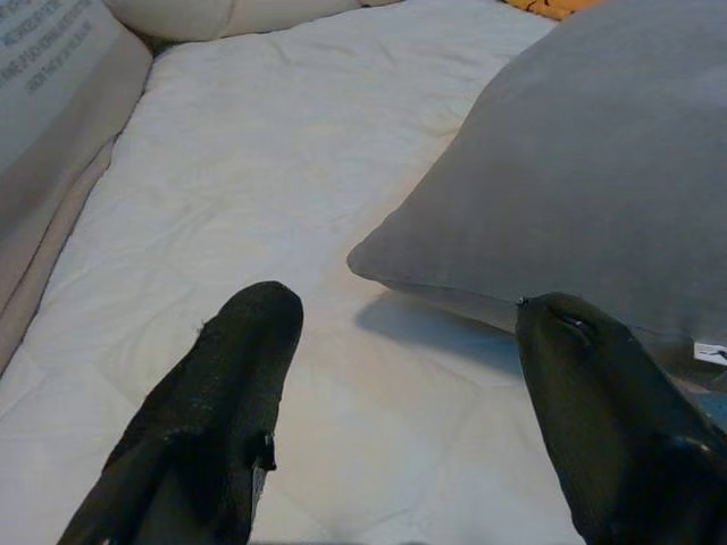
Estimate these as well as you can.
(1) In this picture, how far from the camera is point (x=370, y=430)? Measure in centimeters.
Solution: 26.2 cm
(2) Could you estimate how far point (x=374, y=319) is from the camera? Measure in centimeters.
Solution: 32.5 cm
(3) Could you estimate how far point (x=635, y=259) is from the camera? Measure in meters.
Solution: 0.203 m
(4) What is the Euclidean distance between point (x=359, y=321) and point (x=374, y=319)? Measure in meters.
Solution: 0.010 m
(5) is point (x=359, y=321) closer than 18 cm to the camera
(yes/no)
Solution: No
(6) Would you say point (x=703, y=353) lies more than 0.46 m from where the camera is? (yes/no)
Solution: No
